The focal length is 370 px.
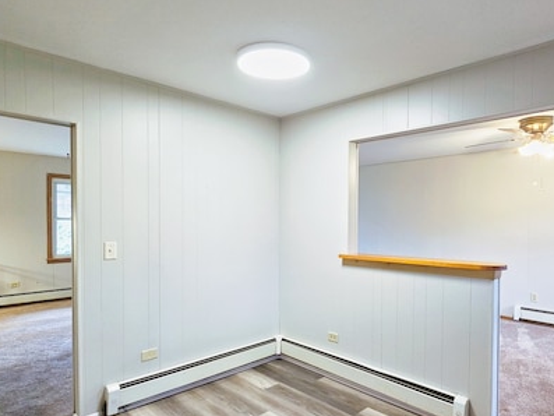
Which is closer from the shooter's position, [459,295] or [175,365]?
[459,295]

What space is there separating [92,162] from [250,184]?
129cm

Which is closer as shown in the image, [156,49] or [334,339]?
[156,49]

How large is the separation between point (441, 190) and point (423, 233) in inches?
29.6

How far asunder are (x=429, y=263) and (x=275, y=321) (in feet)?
5.61

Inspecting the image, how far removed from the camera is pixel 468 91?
2296mm

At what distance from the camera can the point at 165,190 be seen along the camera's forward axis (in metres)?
2.94

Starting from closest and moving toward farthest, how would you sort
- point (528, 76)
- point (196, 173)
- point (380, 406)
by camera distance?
point (528, 76) → point (380, 406) → point (196, 173)

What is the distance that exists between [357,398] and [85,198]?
2.39 meters

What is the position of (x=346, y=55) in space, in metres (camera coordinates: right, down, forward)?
(0.43, -0.92, 2.24)

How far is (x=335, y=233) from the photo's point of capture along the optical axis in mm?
3135

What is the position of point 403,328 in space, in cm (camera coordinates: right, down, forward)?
(95, 90, 263)

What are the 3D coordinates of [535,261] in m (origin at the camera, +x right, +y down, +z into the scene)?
(3.51, 0.73, 4.64)

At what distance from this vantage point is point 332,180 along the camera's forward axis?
3160 mm

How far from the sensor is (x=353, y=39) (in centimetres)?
205

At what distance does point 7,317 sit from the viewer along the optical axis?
5506mm

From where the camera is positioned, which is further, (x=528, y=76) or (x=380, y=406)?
(x=380, y=406)

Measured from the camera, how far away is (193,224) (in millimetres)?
3085

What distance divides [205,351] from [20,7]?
2.52 m

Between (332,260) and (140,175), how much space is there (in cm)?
165

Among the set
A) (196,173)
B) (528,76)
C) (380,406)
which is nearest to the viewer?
(528,76)

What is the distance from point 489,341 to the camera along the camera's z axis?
7.08ft

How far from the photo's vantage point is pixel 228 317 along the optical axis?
3.26m
